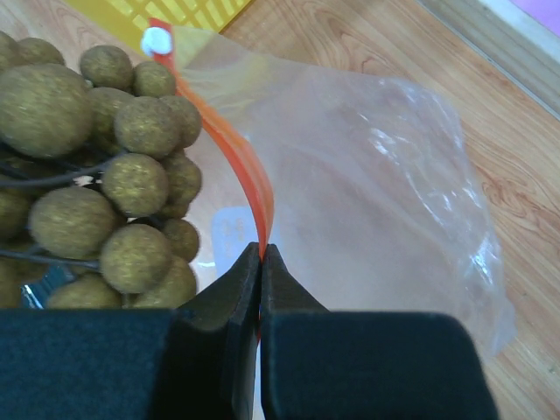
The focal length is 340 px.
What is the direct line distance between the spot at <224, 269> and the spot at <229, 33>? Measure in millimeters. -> approximately 260 millimetres
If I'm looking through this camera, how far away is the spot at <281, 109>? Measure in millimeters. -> approximately 360 millimetres
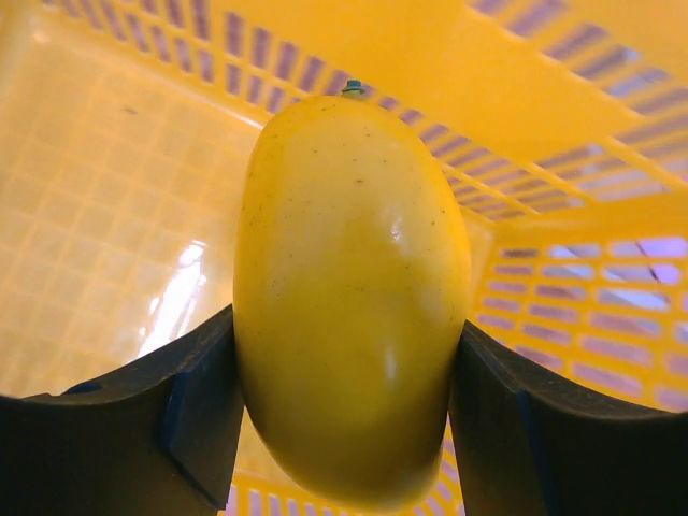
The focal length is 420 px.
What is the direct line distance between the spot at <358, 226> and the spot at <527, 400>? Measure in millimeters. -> approximately 49 millimetres
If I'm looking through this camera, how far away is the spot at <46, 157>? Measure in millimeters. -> approximately 273 millimetres
